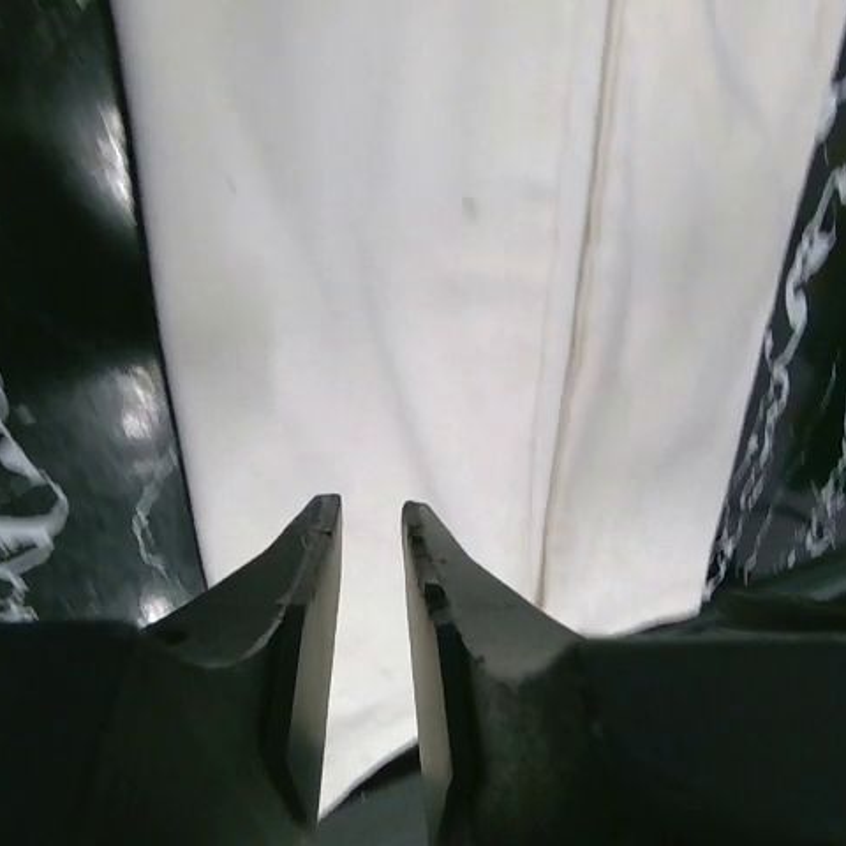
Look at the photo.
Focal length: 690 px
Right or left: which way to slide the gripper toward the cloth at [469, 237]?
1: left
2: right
2
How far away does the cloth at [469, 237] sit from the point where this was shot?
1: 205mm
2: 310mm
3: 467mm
1
